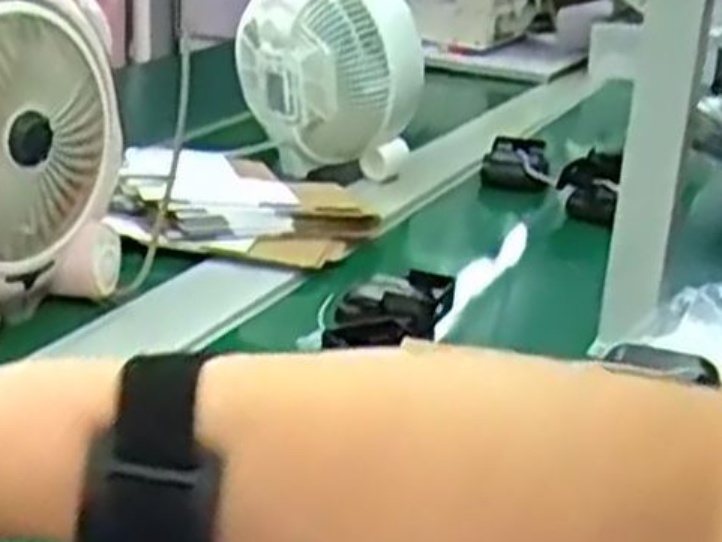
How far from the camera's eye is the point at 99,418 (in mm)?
302

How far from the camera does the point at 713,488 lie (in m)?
0.291

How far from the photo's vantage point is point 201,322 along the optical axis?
93.1 centimetres

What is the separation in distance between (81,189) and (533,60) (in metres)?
1.265

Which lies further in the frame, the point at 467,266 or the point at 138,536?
the point at 467,266

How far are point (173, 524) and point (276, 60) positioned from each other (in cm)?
102.5

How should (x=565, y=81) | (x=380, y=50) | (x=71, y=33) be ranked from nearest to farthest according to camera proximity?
(x=71, y=33) → (x=380, y=50) → (x=565, y=81)

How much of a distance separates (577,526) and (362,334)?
1.697 ft

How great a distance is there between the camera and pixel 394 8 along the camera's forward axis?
1.228 meters

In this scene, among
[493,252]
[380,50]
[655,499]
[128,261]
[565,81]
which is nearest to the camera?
[655,499]

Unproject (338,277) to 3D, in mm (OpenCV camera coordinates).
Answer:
(-20, 5, 1034)

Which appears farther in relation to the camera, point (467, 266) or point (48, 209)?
point (467, 266)

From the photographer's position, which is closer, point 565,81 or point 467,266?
point 565,81

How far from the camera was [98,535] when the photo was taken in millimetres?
302

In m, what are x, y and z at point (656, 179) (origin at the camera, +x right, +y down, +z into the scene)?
(0.209, -0.065, 0.844)

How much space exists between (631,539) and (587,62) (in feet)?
5.997

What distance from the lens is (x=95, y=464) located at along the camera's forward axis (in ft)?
0.962

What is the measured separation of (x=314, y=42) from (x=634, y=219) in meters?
0.496

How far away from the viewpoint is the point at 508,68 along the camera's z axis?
1.942 meters

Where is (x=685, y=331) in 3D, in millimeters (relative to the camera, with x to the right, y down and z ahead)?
(242, 45, 898)

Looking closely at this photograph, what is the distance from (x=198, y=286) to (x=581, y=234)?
1.453 feet

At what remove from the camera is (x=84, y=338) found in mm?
924

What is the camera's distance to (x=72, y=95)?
86.7 centimetres
